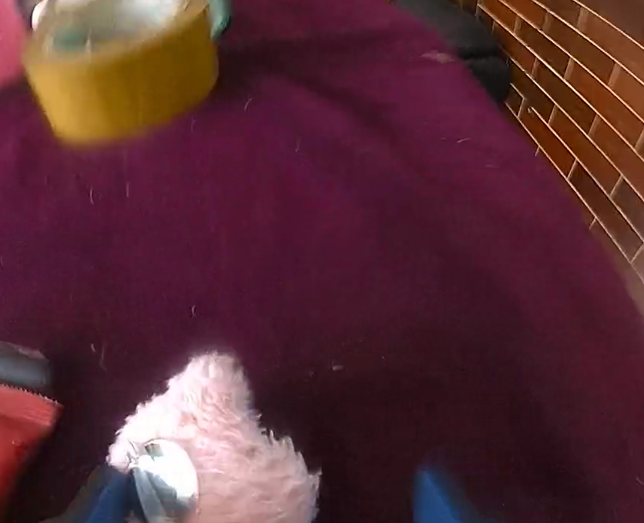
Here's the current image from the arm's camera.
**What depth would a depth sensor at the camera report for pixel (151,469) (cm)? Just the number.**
10.0

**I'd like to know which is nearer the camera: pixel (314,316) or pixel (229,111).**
pixel (314,316)

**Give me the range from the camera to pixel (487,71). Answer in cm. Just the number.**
85.3

